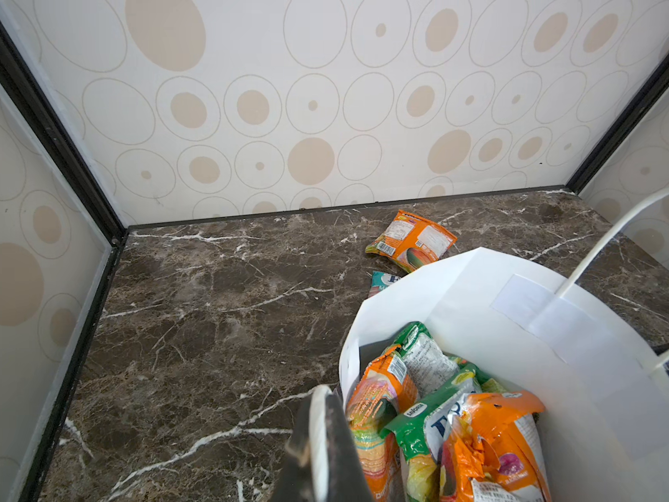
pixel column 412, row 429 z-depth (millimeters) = 211
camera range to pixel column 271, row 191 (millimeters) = 640
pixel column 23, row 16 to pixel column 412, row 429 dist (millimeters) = 647
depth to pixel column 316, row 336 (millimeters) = 457
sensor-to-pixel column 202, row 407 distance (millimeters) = 375
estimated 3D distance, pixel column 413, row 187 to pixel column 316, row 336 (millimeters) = 459
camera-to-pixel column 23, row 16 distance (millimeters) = 352
